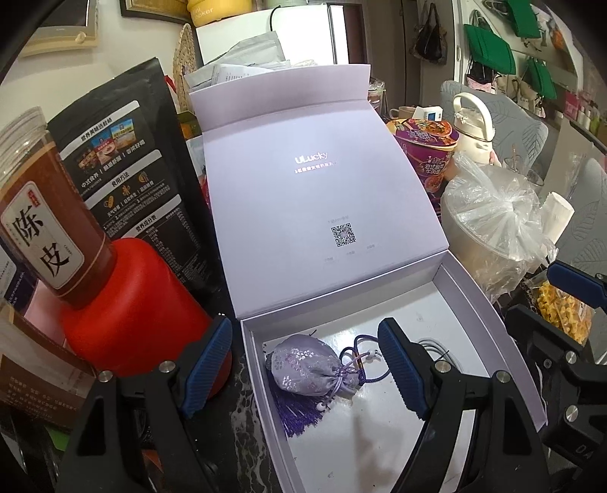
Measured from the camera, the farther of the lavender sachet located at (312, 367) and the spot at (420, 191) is the spot at (420, 191).
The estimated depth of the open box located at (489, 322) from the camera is 17 centimetres.
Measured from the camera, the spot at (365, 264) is 20 centimetres away.
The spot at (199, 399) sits 7 centimetres from the camera.
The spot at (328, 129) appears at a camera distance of 24 centimetres.
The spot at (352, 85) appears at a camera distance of 24 centimetres.
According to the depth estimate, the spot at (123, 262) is 12 centimetres from the camera.
